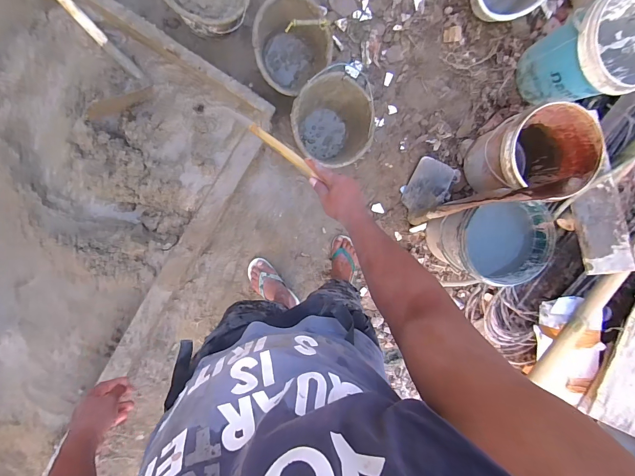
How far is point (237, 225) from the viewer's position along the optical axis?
1325mm

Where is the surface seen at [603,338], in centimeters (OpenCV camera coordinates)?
(112.4, 39.7, 128.1)

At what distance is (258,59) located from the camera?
110.2 cm

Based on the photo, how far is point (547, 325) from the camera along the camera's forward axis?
1312 millimetres

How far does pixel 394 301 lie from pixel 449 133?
3.709 ft

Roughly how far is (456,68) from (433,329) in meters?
1.330

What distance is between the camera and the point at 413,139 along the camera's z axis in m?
1.375

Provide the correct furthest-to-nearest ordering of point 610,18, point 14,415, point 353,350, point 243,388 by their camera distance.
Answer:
1. point 14,415
2. point 610,18
3. point 353,350
4. point 243,388

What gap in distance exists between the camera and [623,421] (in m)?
1.214

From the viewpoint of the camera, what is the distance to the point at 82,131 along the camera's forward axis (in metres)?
1.192

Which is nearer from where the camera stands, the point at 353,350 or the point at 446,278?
the point at 353,350

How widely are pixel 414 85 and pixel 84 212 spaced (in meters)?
1.355

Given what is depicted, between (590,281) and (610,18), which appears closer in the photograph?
(610,18)

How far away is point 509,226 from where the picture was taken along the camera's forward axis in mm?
1199

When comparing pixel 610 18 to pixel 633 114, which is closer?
pixel 610 18

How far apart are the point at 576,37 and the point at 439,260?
0.867m

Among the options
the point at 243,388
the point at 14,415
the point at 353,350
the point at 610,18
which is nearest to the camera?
the point at 243,388

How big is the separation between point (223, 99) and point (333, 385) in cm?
111.7

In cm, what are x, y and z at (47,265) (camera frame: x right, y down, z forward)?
(-99.6, 10.4, 127.7)

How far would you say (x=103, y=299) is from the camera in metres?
1.304

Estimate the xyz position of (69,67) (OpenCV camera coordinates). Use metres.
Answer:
(-0.874, -0.602, 1.228)

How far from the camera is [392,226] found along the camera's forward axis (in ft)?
4.584

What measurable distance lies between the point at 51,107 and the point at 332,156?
1.022 meters
